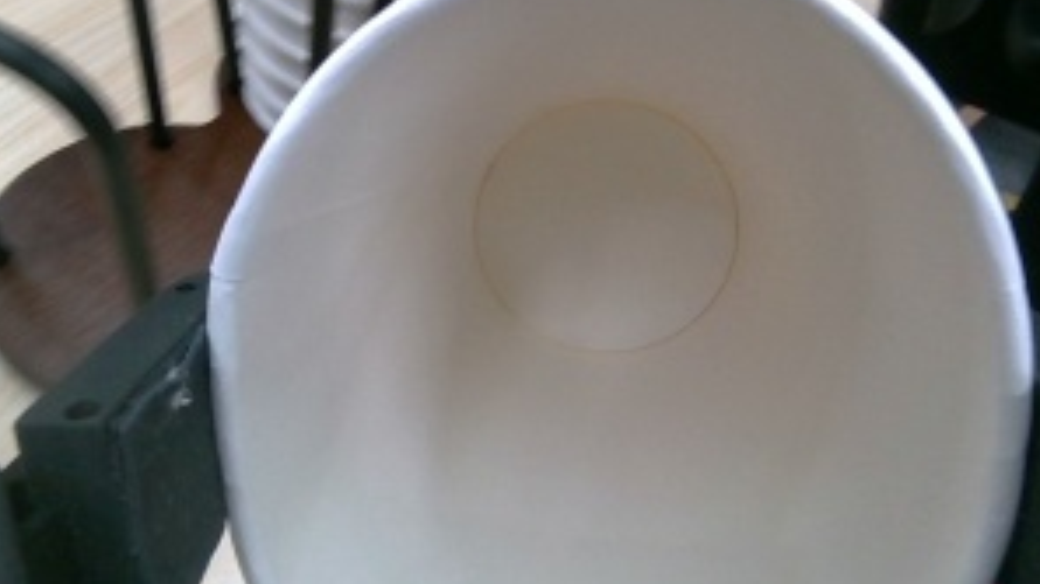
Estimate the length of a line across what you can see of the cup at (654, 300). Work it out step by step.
Actual size ≈ 7.5 cm
Endpoints: (211, 300), (1027, 300)
Size in the image = 1027 - 211 = 816 px
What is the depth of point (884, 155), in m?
0.076
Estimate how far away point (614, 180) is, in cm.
13.9
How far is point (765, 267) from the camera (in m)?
0.120
